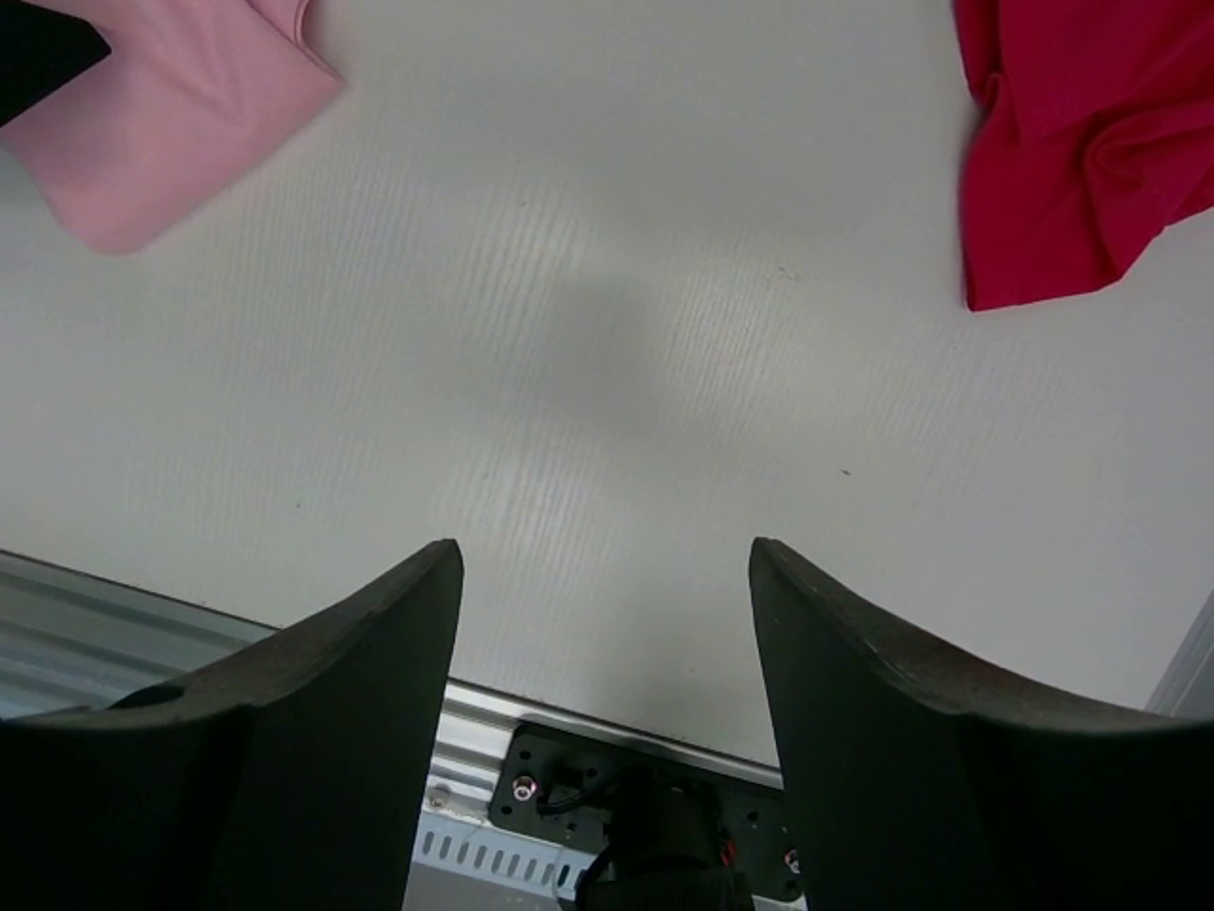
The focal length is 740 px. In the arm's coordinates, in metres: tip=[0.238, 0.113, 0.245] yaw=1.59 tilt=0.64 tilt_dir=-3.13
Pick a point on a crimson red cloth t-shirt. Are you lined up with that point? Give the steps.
Crimson red cloth t-shirt: pixel (1093, 143)
Where the gripper would land, going straight down: (604, 389)
Error right in the picture ~ 0.220 m
Error up in the picture ~ 0.115 m
Picture right, in the arm's axes = (cos(yaw), sin(yaw)) = (cos(1.59), sin(1.59)) = (-0.019, 1.000)
Picture up, in the arm's axes = (-sin(yaw), cos(yaw)) = (-1.000, -0.019)
Move = error right * picture right + error up * picture up = 0.220 * (-0.019, 1.000) + 0.115 * (-1.000, -0.019) = (-0.119, 0.218) m
Target = tip + move = (0.238, 0.113) + (-0.119, 0.218) = (0.119, 0.331) m
Length of the move = sqrt((-0.119)**2 + 0.218**2) = 0.248 m
Lined up (within 0.02 m)? 0.248 >= 0.02, so no
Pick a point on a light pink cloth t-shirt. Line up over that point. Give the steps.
Light pink cloth t-shirt: pixel (203, 86)
Where the gripper would land, going straight down: (604, 389)
Error right in the picture ~ -0.177 m
Error up in the picture ~ 0.138 m
Picture right, in the arm's axes = (cos(yaw), sin(yaw)) = (cos(1.59), sin(1.59)) = (-0.019, 1.000)
Picture up, in the arm's axes = (-sin(yaw), cos(yaw)) = (-1.000, -0.019)
Move = error right * picture right + error up * picture up = -0.177 * (-0.019, 1.000) + 0.138 * (-1.000, -0.019) = (-0.135, -0.180) m
Target = tip + move = (0.238, 0.113) + (-0.135, -0.180) = (0.103, -0.067) m
Length of the move = sqrt((-0.135)**2 + (-0.180)**2) = 0.225 m
Lined up before moving (within 0.02 m)? 0.225 >= 0.02, so no
